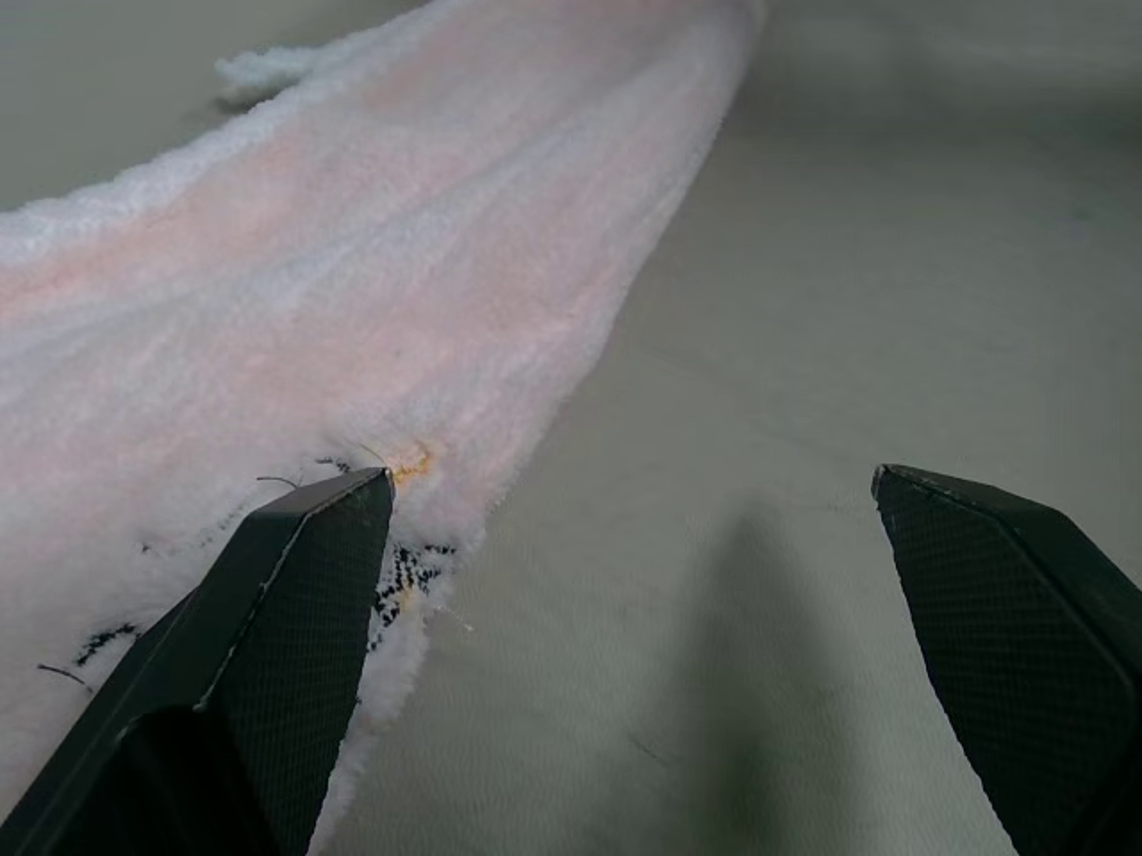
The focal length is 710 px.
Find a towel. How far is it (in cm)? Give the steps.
Location: (382, 268)
Edges: (21, 208), (510, 481)
Apparent span = sqrt((510 - 21)^2 + (481 - 208)^2) = 560 px
Real span ≈ 10.4 cm
Distance = focal length * real span / apparent span = 710 * 10.4 / 560 = 13.2 cm
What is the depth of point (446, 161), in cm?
16.8
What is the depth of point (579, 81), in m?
0.21
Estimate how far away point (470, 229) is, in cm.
14.7
